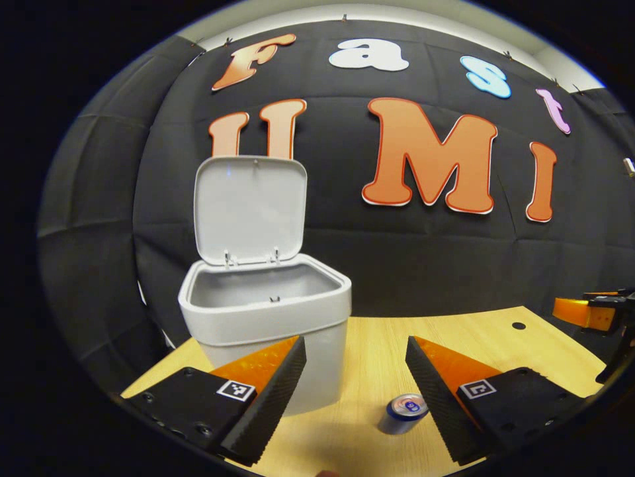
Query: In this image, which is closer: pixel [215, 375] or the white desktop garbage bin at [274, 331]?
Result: Pixel [215, 375].
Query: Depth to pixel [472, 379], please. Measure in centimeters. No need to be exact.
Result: 6 centimeters.
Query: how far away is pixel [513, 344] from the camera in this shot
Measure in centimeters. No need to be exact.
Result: 35 centimeters.
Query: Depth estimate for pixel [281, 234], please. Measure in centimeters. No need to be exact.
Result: 46 centimeters.
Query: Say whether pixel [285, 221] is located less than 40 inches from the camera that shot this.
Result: Yes.
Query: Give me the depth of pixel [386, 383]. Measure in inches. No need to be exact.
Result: 15 inches.
